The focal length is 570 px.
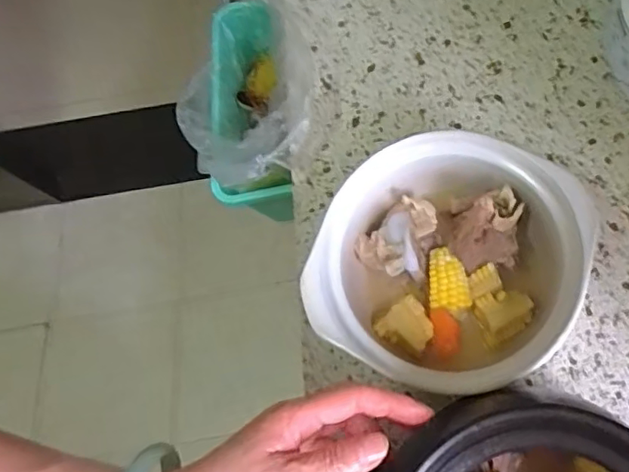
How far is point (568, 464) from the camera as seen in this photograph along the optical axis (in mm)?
438

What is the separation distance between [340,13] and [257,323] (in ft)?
2.920

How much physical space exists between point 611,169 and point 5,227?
4.899 feet

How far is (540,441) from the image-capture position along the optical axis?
0.348 m

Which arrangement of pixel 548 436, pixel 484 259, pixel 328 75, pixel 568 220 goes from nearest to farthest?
pixel 548 436
pixel 568 220
pixel 484 259
pixel 328 75

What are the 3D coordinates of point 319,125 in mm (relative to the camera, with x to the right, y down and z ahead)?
(9, -122, 620)

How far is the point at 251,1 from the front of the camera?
0.762 metres

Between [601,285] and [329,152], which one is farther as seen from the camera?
[329,152]

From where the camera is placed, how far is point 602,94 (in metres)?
0.553

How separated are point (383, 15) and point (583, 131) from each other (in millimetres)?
272

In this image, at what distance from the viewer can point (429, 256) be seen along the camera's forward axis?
507 millimetres

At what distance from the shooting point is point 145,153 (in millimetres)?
1560

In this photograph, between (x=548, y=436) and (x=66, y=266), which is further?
(x=66, y=266)

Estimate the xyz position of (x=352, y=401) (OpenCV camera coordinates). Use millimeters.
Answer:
(27, 96, 366)

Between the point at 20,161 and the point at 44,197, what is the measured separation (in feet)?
0.344

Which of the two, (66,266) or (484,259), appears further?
(66,266)

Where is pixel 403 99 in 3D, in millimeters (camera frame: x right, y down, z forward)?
(100, -151, 609)

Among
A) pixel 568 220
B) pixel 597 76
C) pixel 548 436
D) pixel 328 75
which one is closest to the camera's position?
pixel 548 436

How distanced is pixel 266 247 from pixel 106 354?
41.4 cm

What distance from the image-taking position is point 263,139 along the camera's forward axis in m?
0.580

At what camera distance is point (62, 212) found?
1.597 m

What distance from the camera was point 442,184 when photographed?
0.522m

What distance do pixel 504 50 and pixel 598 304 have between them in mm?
293
